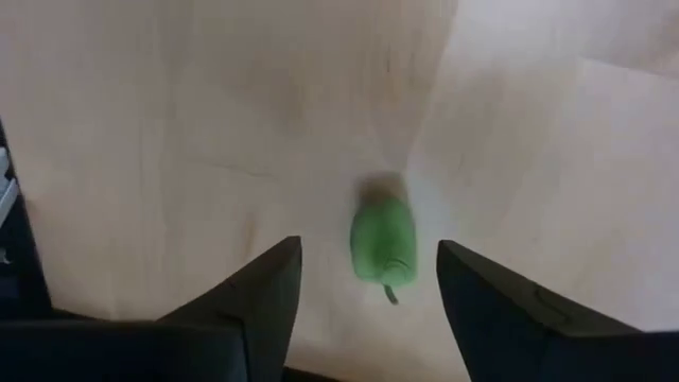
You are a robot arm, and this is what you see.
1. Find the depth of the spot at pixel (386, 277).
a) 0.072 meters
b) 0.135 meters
b)
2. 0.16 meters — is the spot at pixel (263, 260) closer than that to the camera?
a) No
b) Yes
b)
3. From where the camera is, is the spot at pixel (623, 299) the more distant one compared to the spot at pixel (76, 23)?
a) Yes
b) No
a)
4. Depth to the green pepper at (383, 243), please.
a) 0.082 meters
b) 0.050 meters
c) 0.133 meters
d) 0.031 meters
c)
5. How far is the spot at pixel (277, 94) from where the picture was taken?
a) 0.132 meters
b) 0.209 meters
a)
